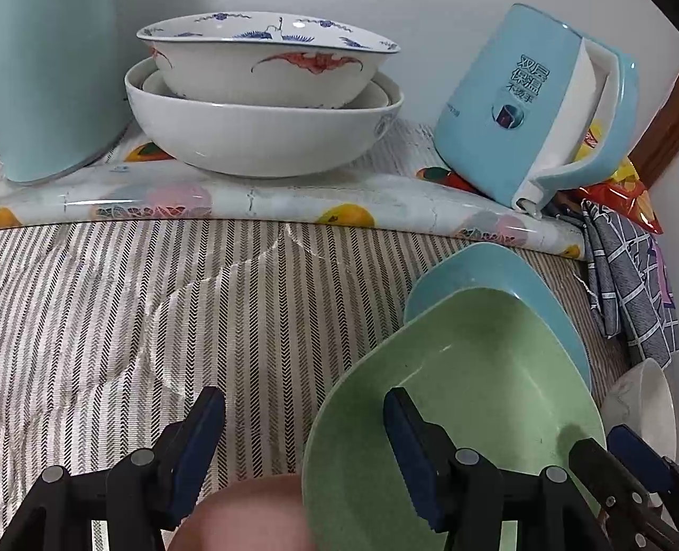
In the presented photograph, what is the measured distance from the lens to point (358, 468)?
100 mm

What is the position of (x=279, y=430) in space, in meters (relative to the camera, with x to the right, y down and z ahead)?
(-0.027, 0.072, 0.136)

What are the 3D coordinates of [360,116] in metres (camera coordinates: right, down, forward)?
(0.013, -0.084, 0.158)

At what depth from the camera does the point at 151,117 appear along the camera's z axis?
0.14 meters

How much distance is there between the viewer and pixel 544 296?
0.20 meters

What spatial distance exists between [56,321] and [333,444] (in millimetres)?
160

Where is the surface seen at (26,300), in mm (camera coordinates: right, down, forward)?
(-185, 9, 125)

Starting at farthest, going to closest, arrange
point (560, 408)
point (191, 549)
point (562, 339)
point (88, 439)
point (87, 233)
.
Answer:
point (562, 339)
point (87, 233)
point (560, 408)
point (88, 439)
point (191, 549)

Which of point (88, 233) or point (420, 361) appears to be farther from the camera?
point (88, 233)

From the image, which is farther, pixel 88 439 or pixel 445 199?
pixel 445 199

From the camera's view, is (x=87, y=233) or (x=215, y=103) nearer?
(x=215, y=103)

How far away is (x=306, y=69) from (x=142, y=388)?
17.9cm

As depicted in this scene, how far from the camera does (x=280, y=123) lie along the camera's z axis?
0.14 m

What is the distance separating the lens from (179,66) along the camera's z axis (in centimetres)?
13.6

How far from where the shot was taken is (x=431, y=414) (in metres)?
0.12

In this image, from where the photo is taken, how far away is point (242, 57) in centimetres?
12.9

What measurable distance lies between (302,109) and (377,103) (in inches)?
3.70

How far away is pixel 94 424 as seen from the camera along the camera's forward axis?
10.9 cm

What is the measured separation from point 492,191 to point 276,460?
11.12 inches

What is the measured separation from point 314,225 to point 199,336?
0.332ft

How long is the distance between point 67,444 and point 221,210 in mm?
156

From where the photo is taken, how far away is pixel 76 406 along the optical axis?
0.11 m

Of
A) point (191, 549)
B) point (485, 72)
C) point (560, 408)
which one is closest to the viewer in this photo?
point (191, 549)
